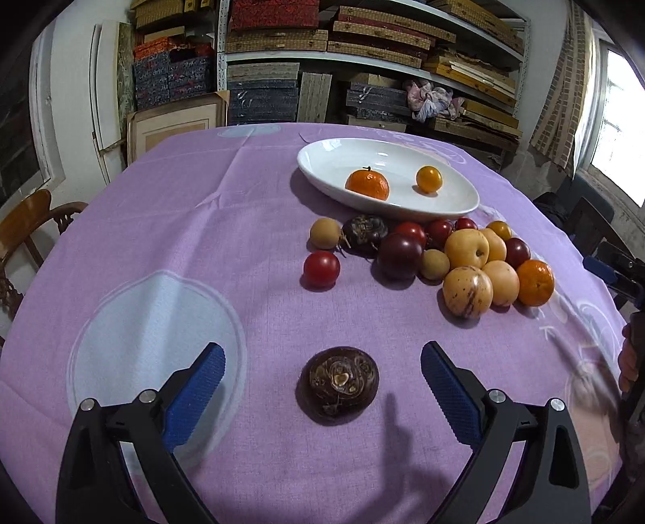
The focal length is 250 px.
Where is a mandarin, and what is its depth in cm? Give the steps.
Pixel: (367, 184)
Edges: (349, 175), (389, 188)
Apparent size = √((389 − 349)² + (188 − 175)²) = 42 px
True size ≈ 4.3 cm
Depth = focal length × true size / apparent size = 250 × 4.3 / 42 = 25.6 cm
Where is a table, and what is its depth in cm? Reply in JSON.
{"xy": [202, 242], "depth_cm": 21.9}
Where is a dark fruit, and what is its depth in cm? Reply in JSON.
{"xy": [338, 385], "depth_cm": 11.7}
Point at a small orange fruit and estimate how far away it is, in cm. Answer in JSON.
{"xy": [428, 178], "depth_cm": 30.3}
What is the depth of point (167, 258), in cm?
19.9
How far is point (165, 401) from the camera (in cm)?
6.3
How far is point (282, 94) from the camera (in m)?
1.08
